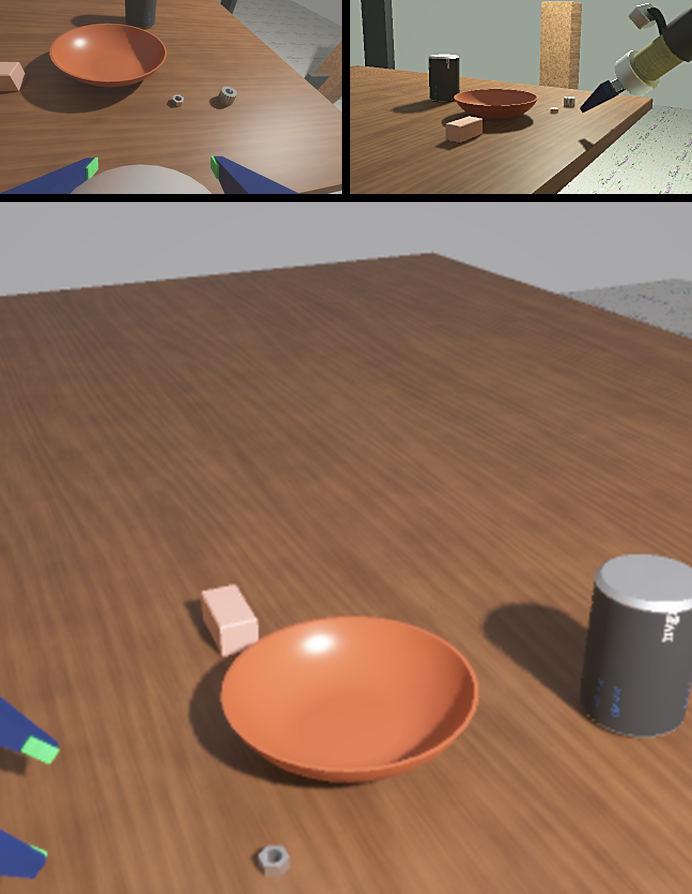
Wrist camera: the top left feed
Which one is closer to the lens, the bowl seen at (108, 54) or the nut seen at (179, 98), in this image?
nut
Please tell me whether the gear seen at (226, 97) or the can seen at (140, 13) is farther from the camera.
can
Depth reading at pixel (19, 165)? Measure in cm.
18.7
